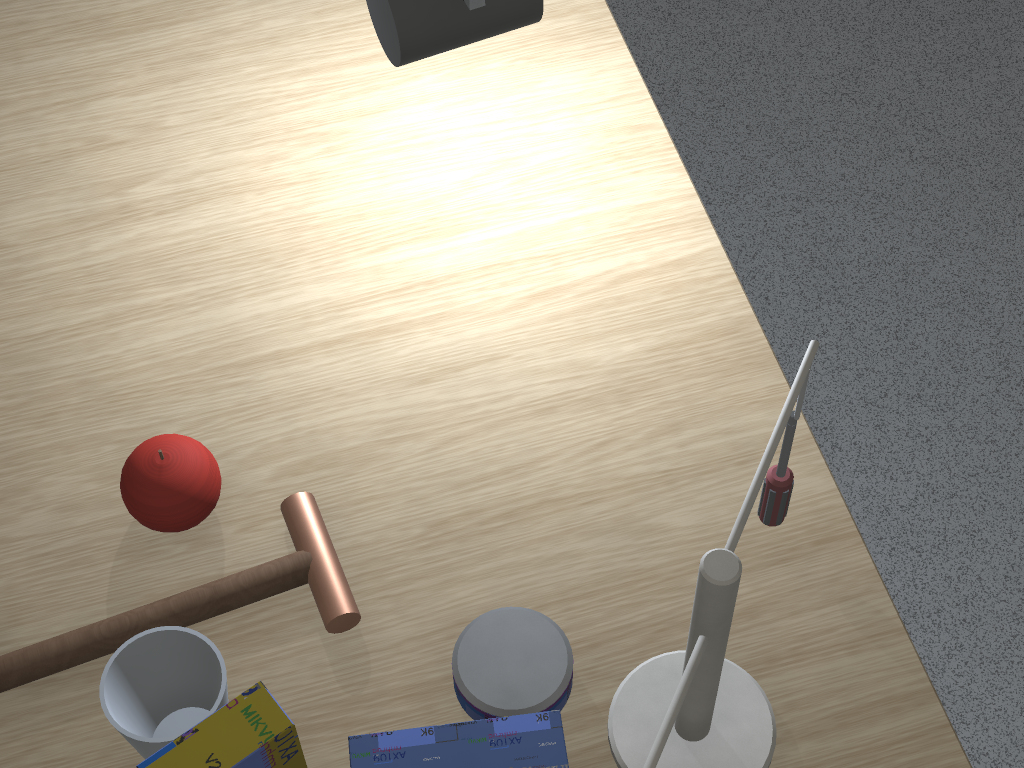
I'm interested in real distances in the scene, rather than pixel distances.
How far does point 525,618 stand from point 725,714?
154mm

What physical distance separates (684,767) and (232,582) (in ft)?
1.146

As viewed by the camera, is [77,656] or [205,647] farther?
[77,656]

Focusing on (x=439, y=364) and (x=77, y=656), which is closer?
(x=77, y=656)

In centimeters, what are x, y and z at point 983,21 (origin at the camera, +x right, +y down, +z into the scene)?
(83.3, -64.0, 291.6)

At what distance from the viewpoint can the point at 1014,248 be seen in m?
2.615

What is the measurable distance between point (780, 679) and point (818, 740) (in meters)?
0.051

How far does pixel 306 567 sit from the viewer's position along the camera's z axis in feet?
3.962

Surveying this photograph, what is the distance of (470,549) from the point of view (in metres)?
1.241

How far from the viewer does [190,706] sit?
116.6cm

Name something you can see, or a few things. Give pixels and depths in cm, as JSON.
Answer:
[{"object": "hammer", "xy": [206, 601], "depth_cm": 119.2}, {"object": "can", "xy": [512, 664], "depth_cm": 114.8}]

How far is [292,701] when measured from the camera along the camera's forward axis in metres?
1.172

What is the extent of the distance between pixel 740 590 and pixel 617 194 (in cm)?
39.8

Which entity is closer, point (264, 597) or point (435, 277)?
point (264, 597)

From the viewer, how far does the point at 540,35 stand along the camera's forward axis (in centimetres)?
156.2

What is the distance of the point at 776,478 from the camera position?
1163 mm

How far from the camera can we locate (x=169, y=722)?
45.66 inches

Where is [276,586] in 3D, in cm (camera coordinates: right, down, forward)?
(-17.2, 14.8, 120.4)
